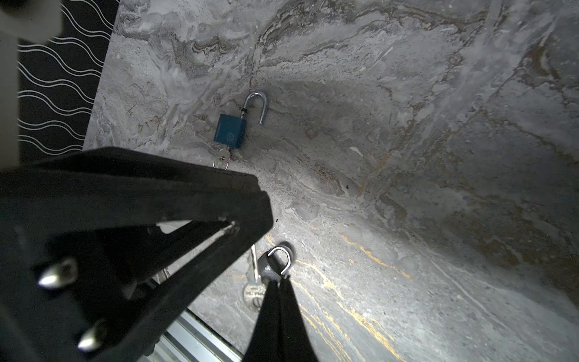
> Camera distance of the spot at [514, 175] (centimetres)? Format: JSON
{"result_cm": 15.3}
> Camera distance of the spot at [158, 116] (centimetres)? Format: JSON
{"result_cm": 32.8}
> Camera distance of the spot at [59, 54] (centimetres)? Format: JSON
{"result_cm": 40.1}
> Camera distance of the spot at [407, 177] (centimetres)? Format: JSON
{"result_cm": 18.2}
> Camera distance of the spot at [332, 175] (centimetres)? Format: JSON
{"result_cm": 20.8}
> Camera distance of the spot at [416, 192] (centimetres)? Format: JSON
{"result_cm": 17.8}
